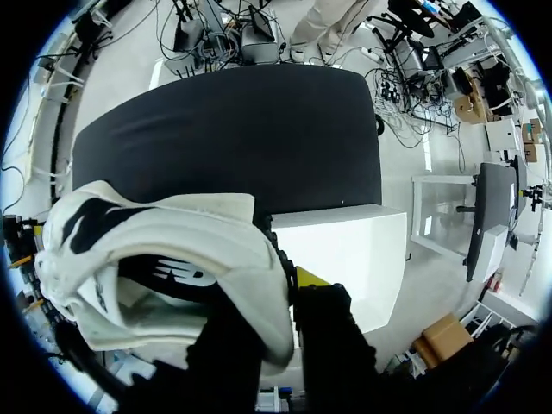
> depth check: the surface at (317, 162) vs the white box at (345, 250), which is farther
The surface at (317, 162)
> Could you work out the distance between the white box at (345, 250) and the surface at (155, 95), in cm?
63.6 cm
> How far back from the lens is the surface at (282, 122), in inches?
15.9 in
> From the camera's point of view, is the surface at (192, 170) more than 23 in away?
No
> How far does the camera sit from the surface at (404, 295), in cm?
137.0 cm
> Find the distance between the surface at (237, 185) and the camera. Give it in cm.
41.5 cm
